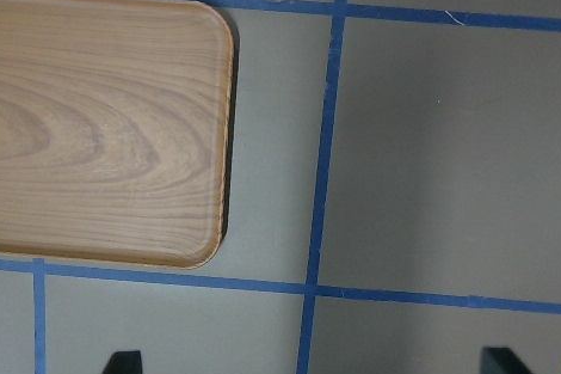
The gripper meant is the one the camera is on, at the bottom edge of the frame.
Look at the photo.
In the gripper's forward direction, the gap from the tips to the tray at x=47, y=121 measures 0.311 m.
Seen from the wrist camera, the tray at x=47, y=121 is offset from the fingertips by 0.197 m to the left.
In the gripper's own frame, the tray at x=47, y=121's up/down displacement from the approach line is 0.059 m up.
